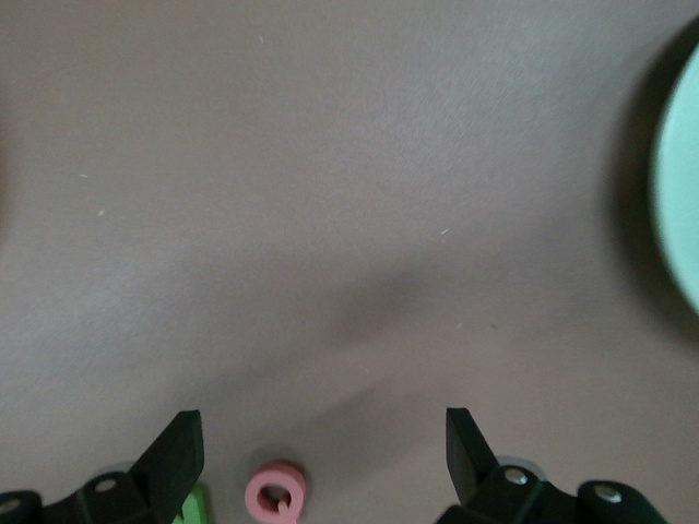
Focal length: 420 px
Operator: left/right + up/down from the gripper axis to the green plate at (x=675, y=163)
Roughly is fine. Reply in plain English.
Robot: It's 0.16 m to the right and 0.10 m up.
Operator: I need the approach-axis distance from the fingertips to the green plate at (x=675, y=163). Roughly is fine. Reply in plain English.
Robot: Roughly 0.04 m.
